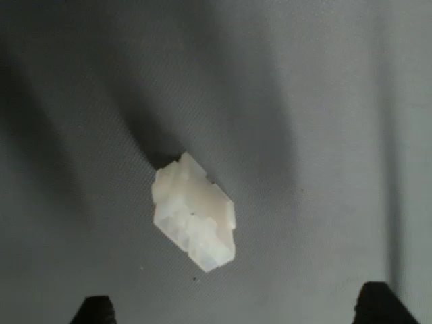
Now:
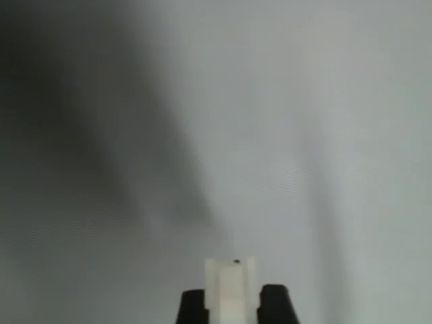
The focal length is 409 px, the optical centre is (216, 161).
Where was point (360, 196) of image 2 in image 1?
out of view
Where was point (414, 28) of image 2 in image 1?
out of view
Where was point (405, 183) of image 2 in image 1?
out of view
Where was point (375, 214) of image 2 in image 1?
out of view
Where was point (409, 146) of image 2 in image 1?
out of view
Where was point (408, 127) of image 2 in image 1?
out of view
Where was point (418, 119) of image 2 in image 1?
out of view
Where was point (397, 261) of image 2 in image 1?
out of view
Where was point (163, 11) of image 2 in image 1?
out of view
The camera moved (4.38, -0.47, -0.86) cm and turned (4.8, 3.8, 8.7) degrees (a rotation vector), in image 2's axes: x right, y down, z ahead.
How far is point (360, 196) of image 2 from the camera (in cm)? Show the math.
Same point in image 1: out of view, so can't triangulate
Estimated depth ~ 17.6 cm
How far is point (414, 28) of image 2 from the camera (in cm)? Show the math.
Same point in image 1: out of view, so can't triangulate
Estimated depth ~ 14.9 cm
